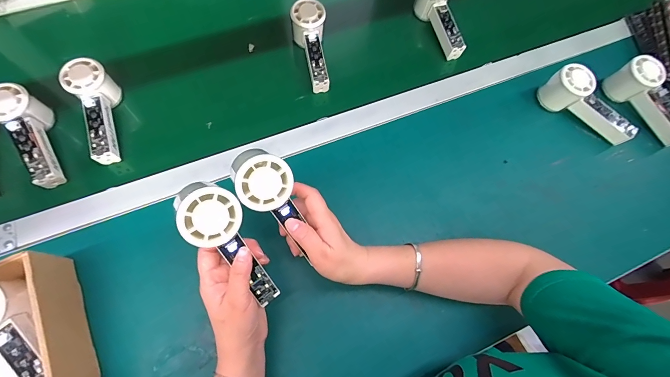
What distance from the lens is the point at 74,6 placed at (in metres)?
0.630

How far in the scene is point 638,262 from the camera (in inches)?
25.13

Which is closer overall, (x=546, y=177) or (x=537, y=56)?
(x=546, y=177)

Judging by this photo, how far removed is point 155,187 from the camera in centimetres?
45.3

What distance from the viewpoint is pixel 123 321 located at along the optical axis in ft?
1.269

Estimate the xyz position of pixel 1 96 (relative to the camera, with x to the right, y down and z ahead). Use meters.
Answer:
(-0.453, -0.125, 0.426)

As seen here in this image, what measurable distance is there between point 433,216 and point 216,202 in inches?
11.84

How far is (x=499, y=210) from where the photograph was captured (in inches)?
28.68

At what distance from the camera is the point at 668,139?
1.677 feet

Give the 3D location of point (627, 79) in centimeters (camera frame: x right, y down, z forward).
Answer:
(47.3, -17.7, 50.8)

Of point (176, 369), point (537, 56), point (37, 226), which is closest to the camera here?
point (176, 369)

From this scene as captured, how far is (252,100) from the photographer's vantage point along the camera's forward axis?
59.1 centimetres

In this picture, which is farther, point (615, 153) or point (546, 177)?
point (546, 177)

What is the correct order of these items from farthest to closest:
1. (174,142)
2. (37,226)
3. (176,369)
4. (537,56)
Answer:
(537,56) > (174,142) > (37,226) > (176,369)

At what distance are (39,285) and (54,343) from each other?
63mm

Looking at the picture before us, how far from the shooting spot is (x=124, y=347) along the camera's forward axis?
0.377 meters

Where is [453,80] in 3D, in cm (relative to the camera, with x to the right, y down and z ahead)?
(19.8, -17.9, 52.3)

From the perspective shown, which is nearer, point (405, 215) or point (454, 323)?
point (454, 323)

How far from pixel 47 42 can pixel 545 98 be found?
951 mm

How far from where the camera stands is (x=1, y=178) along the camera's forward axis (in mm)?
465

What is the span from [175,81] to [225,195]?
14.46 inches

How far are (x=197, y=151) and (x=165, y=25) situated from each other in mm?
366

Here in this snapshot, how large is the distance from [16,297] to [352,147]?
1.459ft
